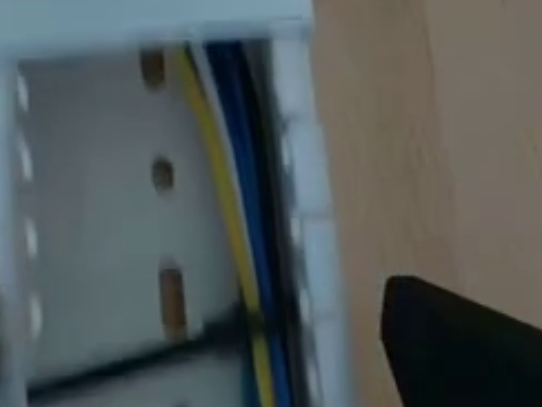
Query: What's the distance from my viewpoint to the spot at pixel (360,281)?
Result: Around 6.2 inches.
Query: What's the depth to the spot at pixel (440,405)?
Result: Around 3.9 inches.
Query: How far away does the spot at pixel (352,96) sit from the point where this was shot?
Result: Around 6.4 inches.
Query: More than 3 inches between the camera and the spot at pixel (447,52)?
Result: Yep.
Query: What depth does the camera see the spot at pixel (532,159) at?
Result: Around 6.7 inches.
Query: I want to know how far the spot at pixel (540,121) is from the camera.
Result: Around 6.7 inches.
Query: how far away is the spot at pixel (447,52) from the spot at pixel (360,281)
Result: Around 2.2 inches.
